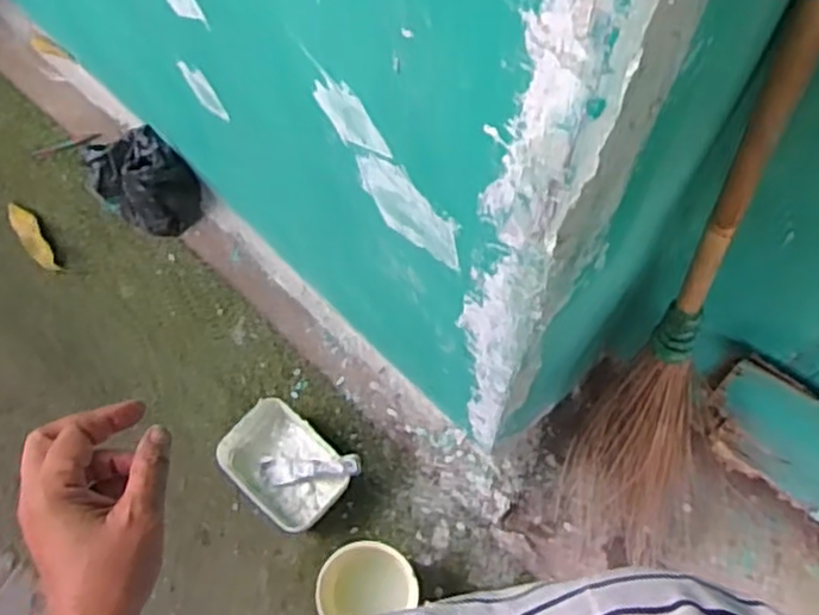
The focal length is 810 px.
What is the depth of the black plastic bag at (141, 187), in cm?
149.8
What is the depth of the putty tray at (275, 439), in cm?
135.2
